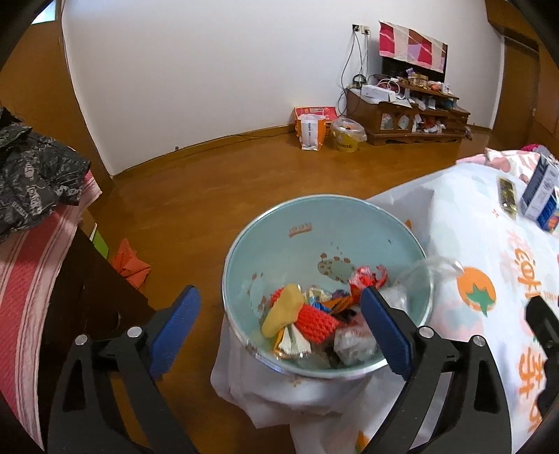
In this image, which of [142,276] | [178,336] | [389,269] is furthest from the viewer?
[142,276]

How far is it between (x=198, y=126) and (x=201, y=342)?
5.471 feet

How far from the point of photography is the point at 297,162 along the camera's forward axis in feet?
4.836

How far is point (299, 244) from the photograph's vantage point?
32.8cm

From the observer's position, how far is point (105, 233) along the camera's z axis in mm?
1170

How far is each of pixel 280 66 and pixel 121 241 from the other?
5.756 ft

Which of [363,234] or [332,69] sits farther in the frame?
[332,69]

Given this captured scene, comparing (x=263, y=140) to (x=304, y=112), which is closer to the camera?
(x=304, y=112)

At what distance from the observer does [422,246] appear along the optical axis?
0.217 meters

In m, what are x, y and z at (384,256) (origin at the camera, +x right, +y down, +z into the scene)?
(0.146, 0.037, 0.275)

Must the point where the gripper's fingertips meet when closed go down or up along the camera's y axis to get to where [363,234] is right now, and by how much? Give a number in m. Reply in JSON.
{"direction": "up", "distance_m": 0.028}

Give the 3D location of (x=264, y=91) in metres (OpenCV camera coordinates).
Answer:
(-0.126, -1.156, 1.534)

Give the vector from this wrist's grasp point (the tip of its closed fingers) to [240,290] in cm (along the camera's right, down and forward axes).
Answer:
(-4.6, 3.6, 11.1)

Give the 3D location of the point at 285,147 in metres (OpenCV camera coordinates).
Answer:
(0.049, -0.652, 1.636)

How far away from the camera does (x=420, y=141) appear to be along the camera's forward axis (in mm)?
1644

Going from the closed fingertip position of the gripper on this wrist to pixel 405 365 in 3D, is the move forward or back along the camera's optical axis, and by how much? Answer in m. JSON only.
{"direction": "back", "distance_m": 0.074}

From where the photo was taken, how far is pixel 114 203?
1407 millimetres

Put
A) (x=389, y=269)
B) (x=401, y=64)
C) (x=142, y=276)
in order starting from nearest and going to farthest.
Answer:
1. (x=389, y=269)
2. (x=142, y=276)
3. (x=401, y=64)

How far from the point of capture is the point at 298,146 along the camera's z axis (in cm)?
164.6

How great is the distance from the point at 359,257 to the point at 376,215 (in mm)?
89

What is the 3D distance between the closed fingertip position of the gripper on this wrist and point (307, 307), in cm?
17.6

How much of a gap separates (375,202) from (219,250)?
775 millimetres

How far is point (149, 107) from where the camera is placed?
1.351 m

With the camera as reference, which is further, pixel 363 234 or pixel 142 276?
pixel 142 276

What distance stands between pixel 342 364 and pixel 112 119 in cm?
218.9

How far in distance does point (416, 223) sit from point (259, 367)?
355 mm

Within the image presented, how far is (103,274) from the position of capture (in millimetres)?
450
